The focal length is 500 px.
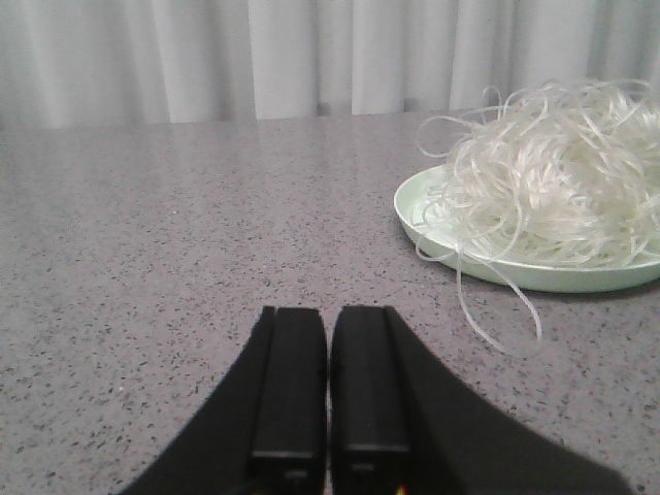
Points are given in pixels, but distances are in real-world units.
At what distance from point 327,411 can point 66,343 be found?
8.32 inches

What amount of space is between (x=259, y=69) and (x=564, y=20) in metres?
0.397

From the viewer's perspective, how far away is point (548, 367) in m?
0.225

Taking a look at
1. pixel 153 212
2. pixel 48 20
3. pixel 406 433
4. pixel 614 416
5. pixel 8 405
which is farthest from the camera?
pixel 48 20

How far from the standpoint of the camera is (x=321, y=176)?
46.8cm

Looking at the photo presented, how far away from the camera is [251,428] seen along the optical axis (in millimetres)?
72

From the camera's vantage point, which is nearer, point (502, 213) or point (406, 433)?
point (406, 433)

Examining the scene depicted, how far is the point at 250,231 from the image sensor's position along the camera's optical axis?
1.206ft

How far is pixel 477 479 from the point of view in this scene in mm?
59

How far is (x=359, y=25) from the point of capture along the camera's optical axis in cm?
64.9

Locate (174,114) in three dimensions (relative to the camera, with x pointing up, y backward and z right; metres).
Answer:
(0.151, -0.699, -0.215)

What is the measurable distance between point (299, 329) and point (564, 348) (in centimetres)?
17.9

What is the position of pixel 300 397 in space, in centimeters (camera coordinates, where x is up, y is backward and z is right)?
(-2.8, -8.2, -0.5)

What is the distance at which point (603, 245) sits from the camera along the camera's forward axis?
0.928ft

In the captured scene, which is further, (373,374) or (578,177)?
(578,177)

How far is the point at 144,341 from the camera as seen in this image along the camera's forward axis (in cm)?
25.4

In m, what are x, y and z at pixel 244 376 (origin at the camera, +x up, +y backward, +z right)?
(-0.026, -0.085, -0.014)

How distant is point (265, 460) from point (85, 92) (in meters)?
0.750

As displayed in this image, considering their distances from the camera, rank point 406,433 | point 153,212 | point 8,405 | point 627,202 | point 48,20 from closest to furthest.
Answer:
point 406,433 → point 8,405 → point 627,202 → point 153,212 → point 48,20

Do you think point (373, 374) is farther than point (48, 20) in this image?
No

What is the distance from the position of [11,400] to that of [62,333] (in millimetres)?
48

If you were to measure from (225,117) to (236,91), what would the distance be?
0.131ft

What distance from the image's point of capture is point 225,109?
0.724 meters
